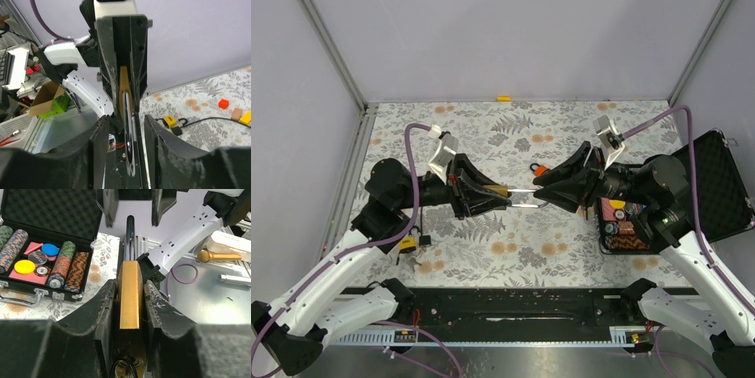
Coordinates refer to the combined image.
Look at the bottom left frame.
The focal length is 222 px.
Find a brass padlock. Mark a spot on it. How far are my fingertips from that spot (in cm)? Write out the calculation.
Where the fingertips would meet: pixel (129, 284), depth ≈ 14.9 cm
Brass padlock: pixel (130, 293), depth ≈ 10.8 cm
Ahead = object depth − fingertip depth = 10.8 − 14.9 = -4.1 cm
Right of the fingertips ≈ 0.1 cm
Down from the fingertips ≈ -0.1 cm
Straight-line distance = √(ahead² + right² + down²) = √((-4.1)² + 0.1² + (-0.1)²) = 4.1 cm
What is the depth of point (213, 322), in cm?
67.9
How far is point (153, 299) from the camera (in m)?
0.107
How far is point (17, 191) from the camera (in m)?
0.662
